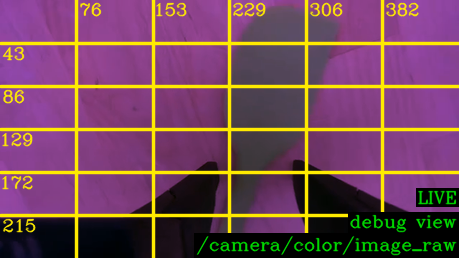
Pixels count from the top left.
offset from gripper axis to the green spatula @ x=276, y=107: Right 7 millimeters, then up 33 millimeters
